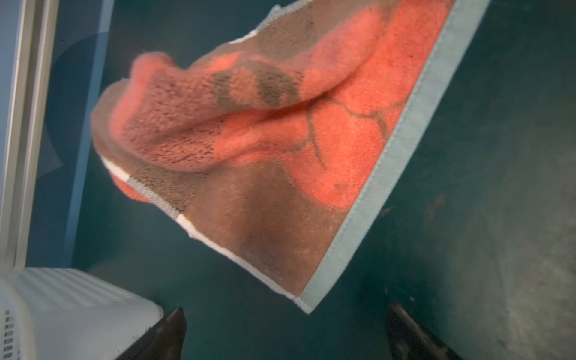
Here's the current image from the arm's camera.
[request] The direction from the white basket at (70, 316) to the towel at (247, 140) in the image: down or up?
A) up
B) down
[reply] A
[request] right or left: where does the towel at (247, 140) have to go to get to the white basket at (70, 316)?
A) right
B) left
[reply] B
